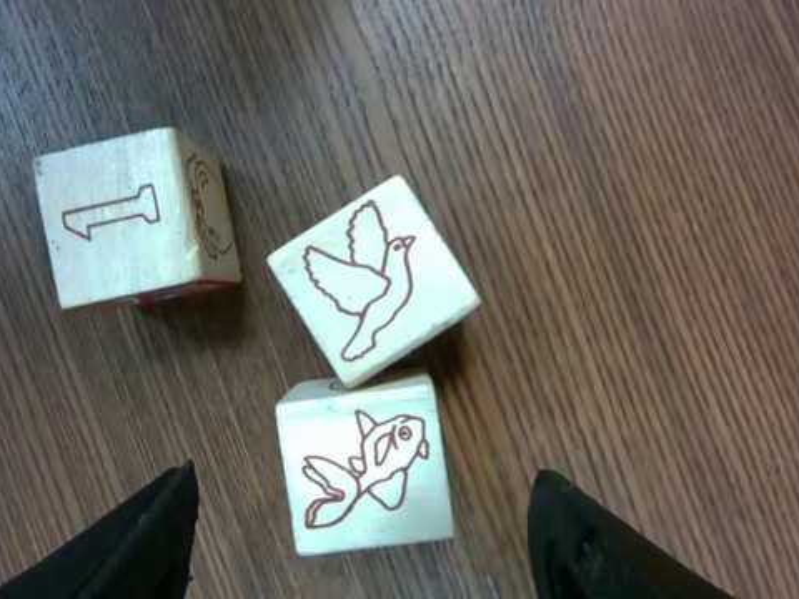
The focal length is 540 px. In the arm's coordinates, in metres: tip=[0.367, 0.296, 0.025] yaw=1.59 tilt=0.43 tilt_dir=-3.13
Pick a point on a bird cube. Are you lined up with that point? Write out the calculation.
Bird cube: at (373, 280)
Spot straight below the gripper: (361, 490)
Gap right in the image ≈ 0.002 m
Gap up in the image ≈ 0.038 m
Image right, in the arm's axes = (cos(yaw), sin(yaw)) = (cos(1.59), sin(1.59)) = (-0.019, 1.000)
Image up, in the arm's axes = (-sin(yaw), cos(yaw)) = (-1.000, -0.019)
Move = gap right * image right + gap up * image up = 0.002 * (-0.019, 1.000) + 0.038 * (-1.000, -0.019) = (-0.038, 0.001) m
Goal = tip + move = (0.367, 0.296) + (-0.038, 0.001) = (0.329, 0.297) m
Length of the move = sqrt((-0.038)^2 + 0.001^2) = 0.038 m
Lined up (within 0.02 m)? 0.038 >= 0.02, so no
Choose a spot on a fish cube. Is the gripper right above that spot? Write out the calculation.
Fish cube: at (362, 433)
Spot straight below the gripper: (361, 490)
Gap right in the image ≈ 0.000 m
Gap up in the image ≈ 0.010 m
Image right, in the arm's axes = (cos(yaw), sin(yaw)) = (cos(1.59), sin(1.59)) = (-0.019, 1.000)
Image up, in the arm's axes = (-sin(yaw), cos(yaw)) = (-1.000, -0.019)
Move = gap right * image right + gap up * image up = 0.000 * (-0.019, 1.000) + 0.010 * (-1.000, -0.019) = (-0.010, 0.000) m
Goal = tip + move = (0.367, 0.296) + (-0.010, 0.000) = (0.357, 0.296) m
Length of the move = sqrt((-0.010)^2 + 0.000^2) = 0.010 m
Lined up (within 0.02 m)? 0.010 < 0.02, so yes
